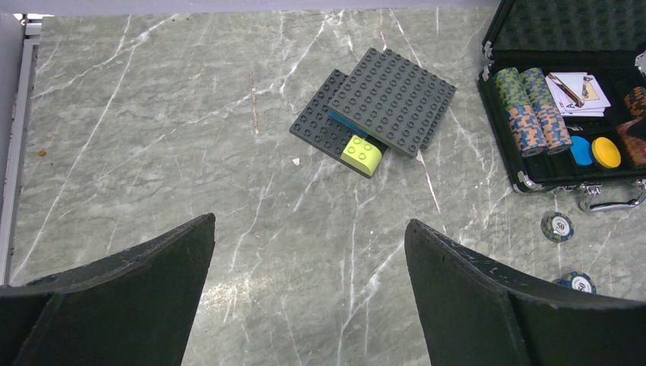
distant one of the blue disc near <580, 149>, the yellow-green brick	The blue disc.
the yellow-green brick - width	0.047 m.
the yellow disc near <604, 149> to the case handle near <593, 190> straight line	0.090 m.
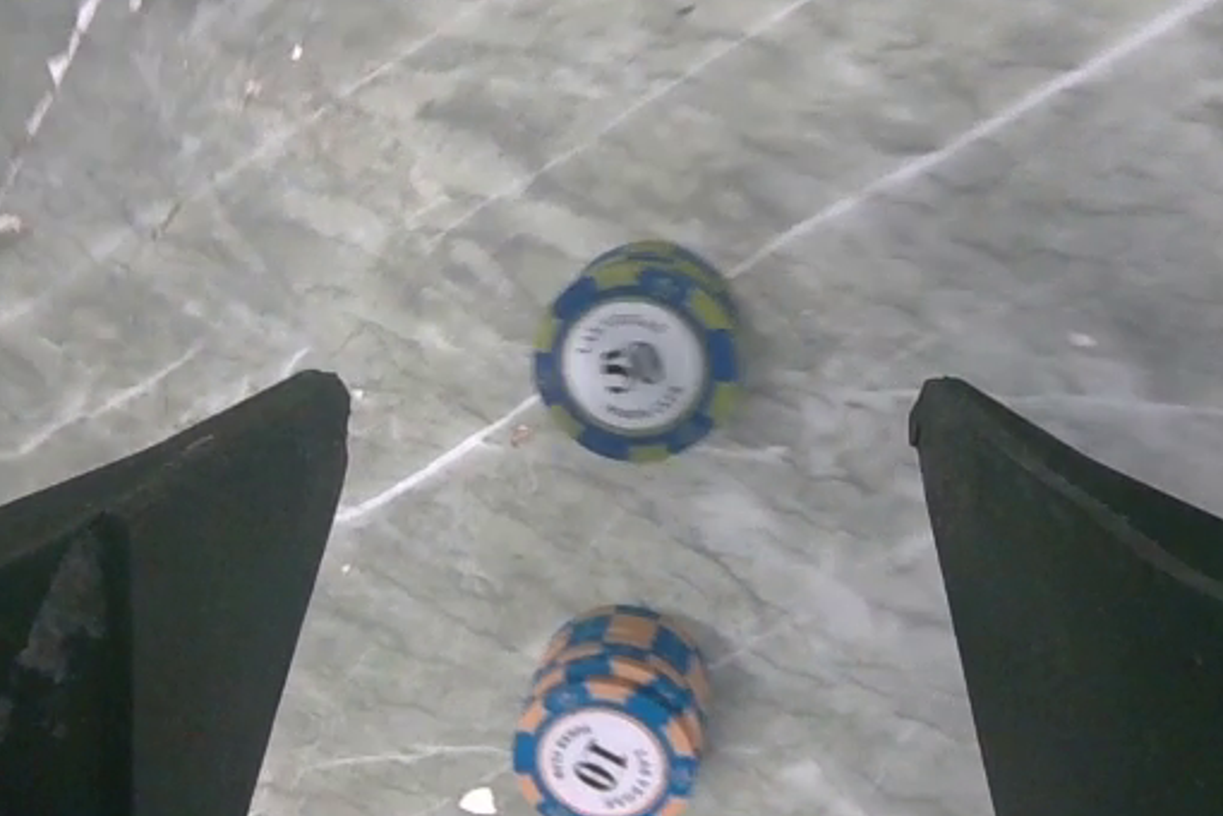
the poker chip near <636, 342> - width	0.043 m.
